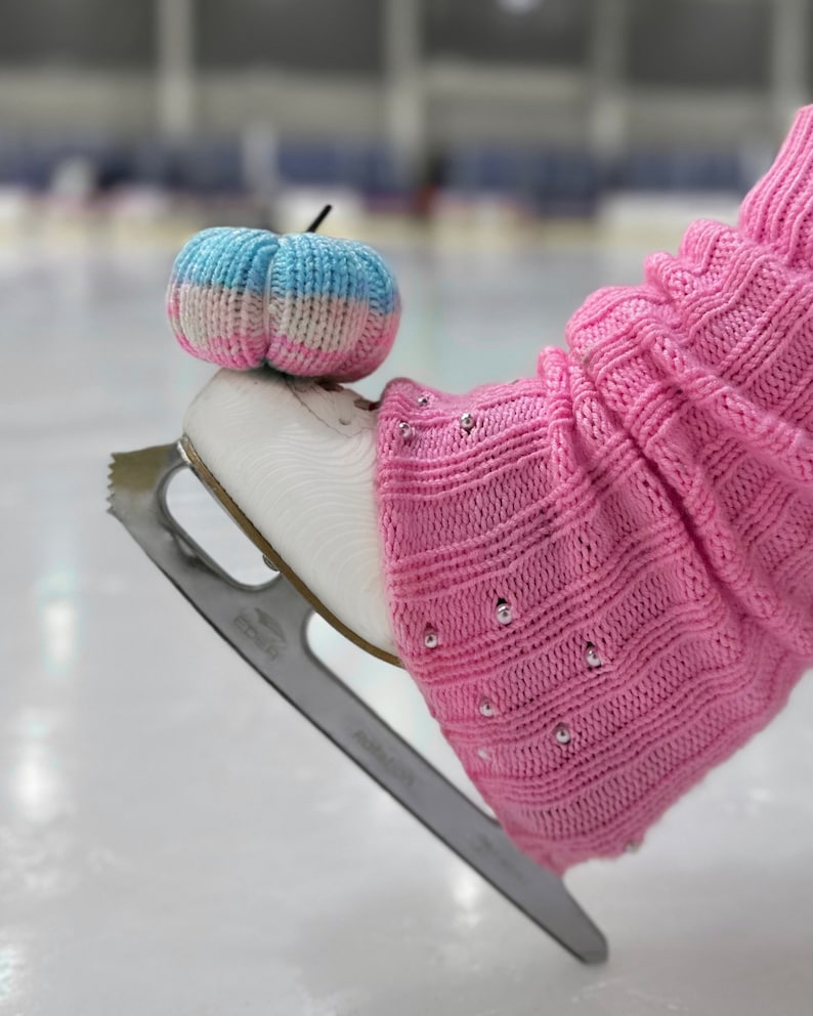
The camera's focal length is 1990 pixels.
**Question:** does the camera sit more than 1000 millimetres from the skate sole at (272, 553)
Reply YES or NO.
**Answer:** NO

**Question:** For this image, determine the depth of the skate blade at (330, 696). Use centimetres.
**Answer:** About 79.5 centimetres.

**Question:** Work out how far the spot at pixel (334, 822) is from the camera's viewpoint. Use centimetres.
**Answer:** 93.1 centimetres from the camera.

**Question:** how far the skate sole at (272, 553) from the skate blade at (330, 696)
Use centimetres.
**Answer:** Somewhere around 8.7 centimetres.

